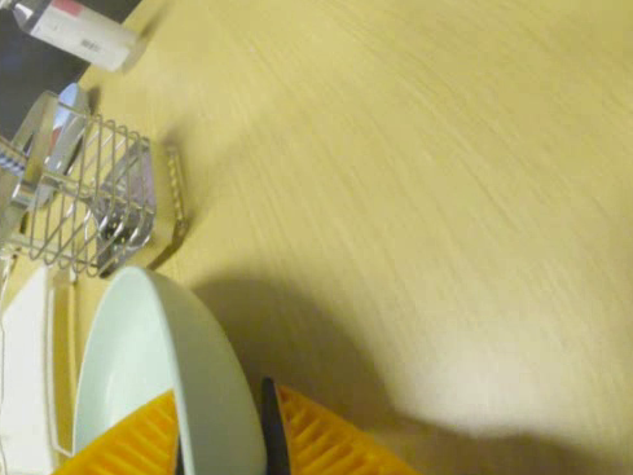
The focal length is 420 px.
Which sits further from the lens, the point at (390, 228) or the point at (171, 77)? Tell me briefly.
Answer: I'd go with the point at (171, 77).
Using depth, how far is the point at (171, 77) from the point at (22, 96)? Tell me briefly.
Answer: It comes to 0.637 m.
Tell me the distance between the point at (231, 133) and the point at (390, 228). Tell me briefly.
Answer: I'd say 0.126 m.
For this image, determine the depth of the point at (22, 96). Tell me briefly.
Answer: About 0.683 m from the camera.
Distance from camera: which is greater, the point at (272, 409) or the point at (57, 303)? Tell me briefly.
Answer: Looks like the point at (57, 303).
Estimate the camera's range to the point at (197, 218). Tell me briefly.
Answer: 0.228 m or so.
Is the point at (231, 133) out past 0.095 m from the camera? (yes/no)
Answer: Yes.
